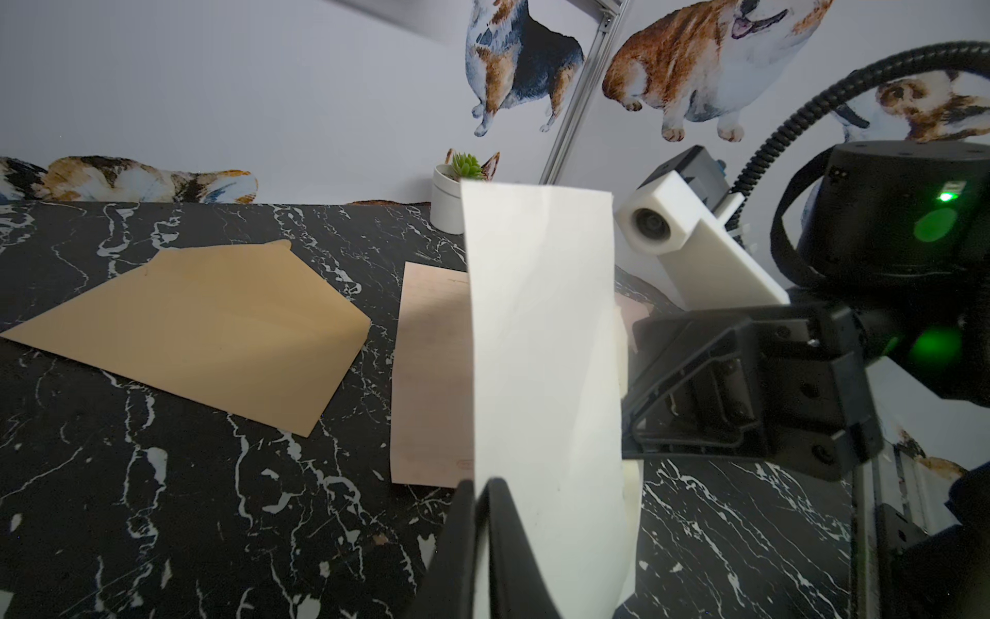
[request] Turn this photo upside down. Is the gripper then to the right or left of the envelope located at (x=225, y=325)?
[reply] left
[request] To close the horizontal gap between the envelope and the gripper by moving only the gripper, should it be shifted left or right?
[reply] left
